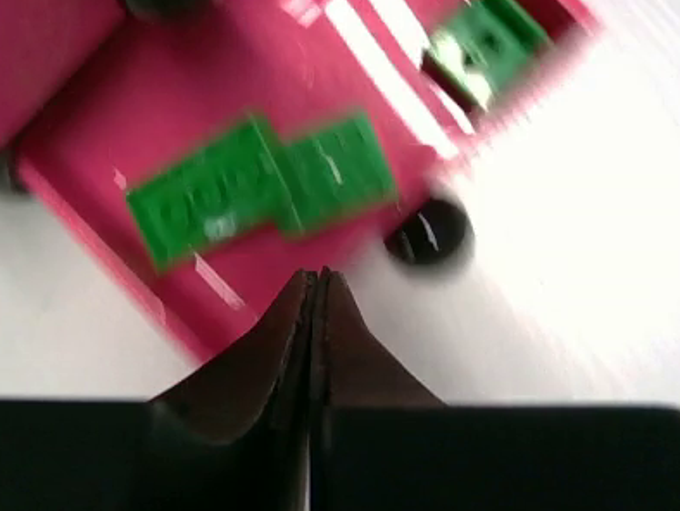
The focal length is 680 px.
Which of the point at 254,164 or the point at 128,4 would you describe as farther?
the point at 254,164

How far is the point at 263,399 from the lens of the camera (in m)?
0.081

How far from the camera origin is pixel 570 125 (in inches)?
9.59

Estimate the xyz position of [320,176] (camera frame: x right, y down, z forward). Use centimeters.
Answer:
(-0.6, -2.6, 22.3)

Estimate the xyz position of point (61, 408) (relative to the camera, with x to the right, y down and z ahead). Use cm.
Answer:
(-1.4, 0.8, 3.5)

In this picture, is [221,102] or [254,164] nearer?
[254,164]

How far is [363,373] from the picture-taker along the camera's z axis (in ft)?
0.296

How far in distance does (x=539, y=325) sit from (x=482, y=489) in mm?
228

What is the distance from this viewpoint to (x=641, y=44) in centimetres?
23.9

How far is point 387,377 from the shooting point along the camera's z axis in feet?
0.292

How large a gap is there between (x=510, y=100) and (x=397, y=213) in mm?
59

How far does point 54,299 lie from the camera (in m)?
0.275

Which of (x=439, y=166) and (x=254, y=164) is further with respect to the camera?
(x=439, y=166)

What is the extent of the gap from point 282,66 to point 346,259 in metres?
0.076

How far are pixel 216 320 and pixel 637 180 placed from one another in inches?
6.35

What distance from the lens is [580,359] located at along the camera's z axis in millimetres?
248

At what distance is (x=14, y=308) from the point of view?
10.94 inches
